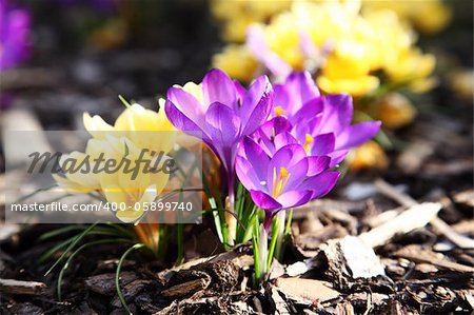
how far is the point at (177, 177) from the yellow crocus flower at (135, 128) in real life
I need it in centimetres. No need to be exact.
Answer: That's roughly 5 centimetres.
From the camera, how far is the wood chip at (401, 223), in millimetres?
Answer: Roughly 508 millimetres from the viewpoint.
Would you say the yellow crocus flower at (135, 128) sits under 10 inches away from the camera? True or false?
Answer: False
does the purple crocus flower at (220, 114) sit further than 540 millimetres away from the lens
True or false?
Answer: False
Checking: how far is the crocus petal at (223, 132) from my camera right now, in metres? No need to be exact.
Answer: That's 0.43 metres.
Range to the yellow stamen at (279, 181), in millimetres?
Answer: I'd estimate 433 millimetres.
